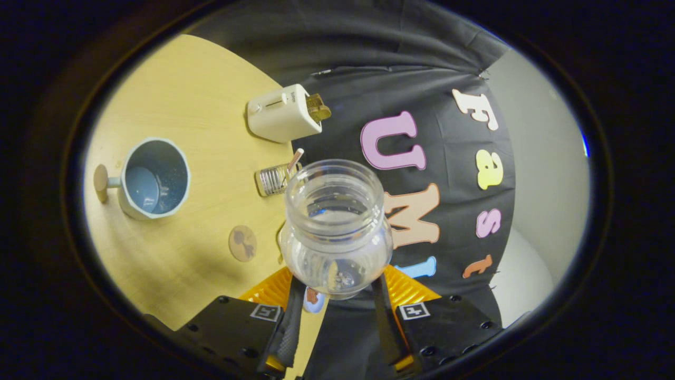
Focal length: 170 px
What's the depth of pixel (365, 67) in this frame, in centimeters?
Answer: 69.8 cm.
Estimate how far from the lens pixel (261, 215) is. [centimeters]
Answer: 39.9 cm.
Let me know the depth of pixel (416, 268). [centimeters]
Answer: 84.8 cm.
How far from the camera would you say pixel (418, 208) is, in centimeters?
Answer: 81.0 cm.
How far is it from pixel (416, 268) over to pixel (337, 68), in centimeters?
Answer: 136.8 cm.
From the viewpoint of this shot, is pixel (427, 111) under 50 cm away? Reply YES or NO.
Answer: NO.
